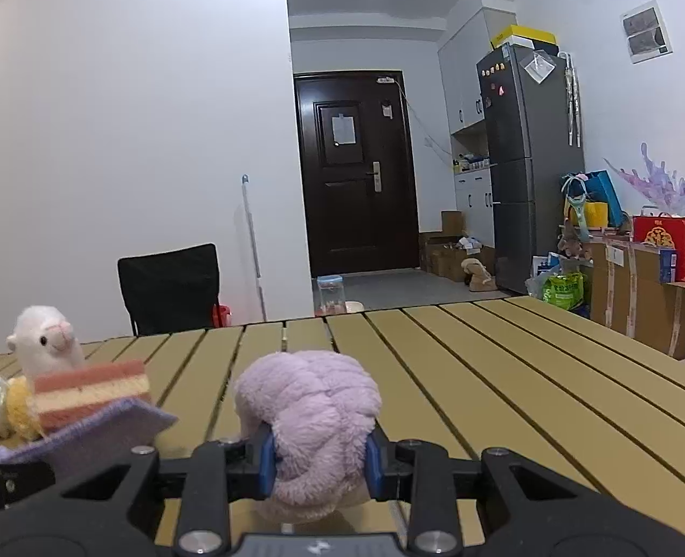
camera-to-spot at pixel (132,383) distance: 0.2 metres.
farther target (the spot at pixel (185,276), the spot at pixel (218,169)): The spot at pixel (218,169).
distance from the spot at pixel (132,383) to the spot at pixel (225,46): 1.9 metres.
